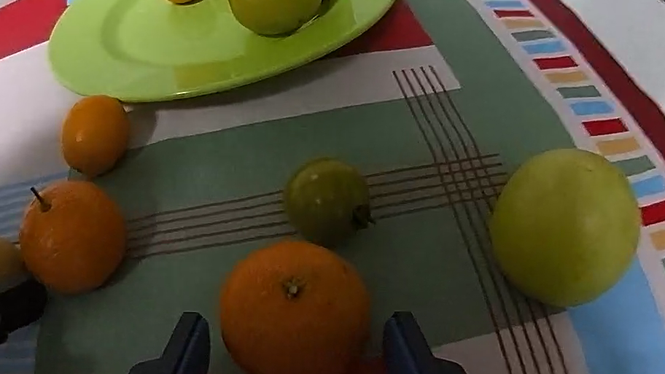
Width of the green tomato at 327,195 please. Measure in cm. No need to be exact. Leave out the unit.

3

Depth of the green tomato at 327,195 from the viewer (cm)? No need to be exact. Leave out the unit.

14

